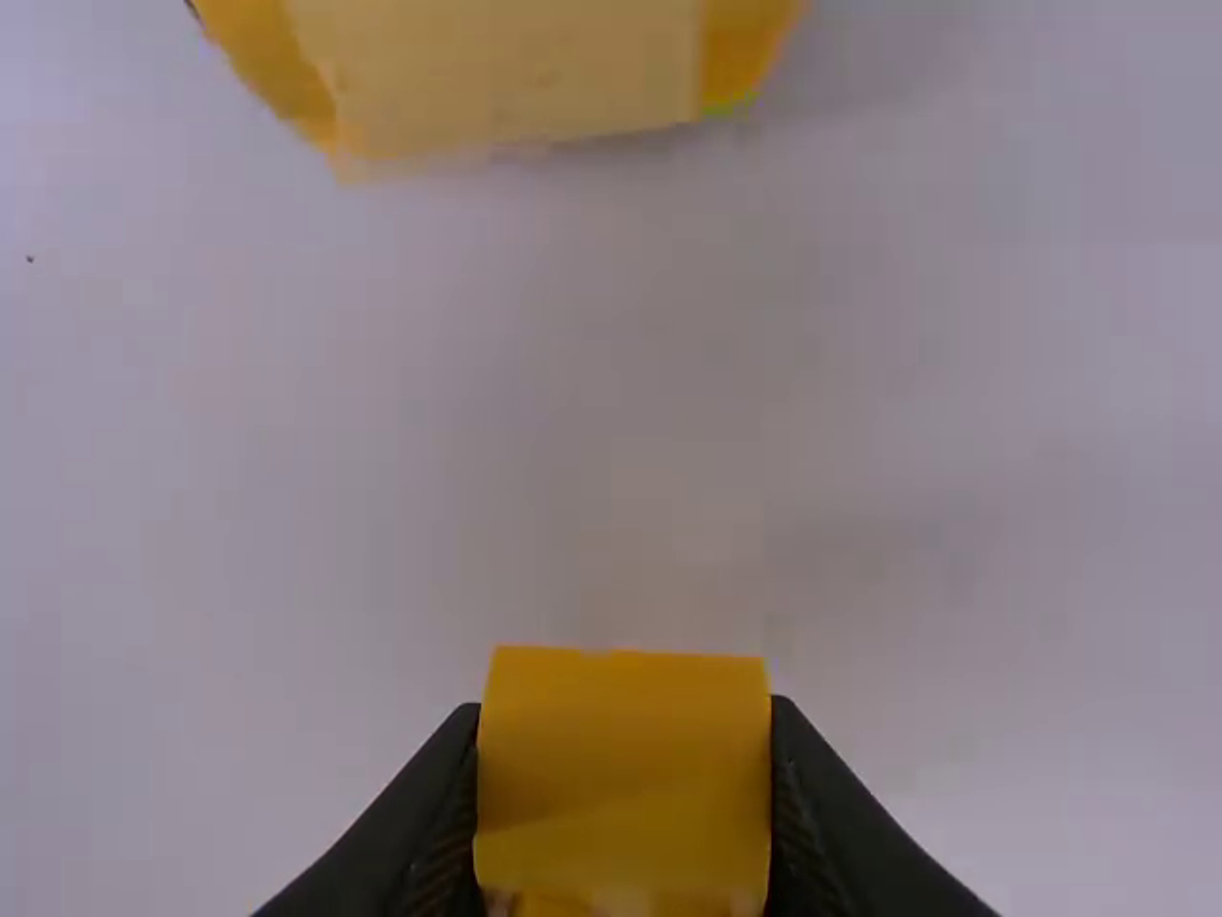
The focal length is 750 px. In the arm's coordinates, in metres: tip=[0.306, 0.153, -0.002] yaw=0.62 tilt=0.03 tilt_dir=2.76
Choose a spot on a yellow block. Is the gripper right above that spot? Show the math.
Yellow block: pixel (621, 719)
Where the gripper would land: (618, 742)
Gap right in the image ≈ 0.000 m
Gap up in the image ≈ 0.012 m
Image right, in the arm's axes = (cos(yaw), sin(yaw)) = (cos(0.62), sin(0.62)) = (0.814, 0.581)
Image up, in the arm's axes = (-sin(yaw), cos(yaw)) = (-0.581, 0.814)
Move = gap right × image right + gap up × image up = 0.000 × (0.814, 0.581) + 0.012 × (-0.581, 0.814) = (-0.007, 0.010) m
Target = tip + move = (0.306, 0.153) + (-0.007, 0.010) = (0.299, 0.163) m
Distance to move = √((-0.007)² + 0.010²) = 0.012 m
Lined up (within 0.02 m)? 0.012 < 0.02, so yes
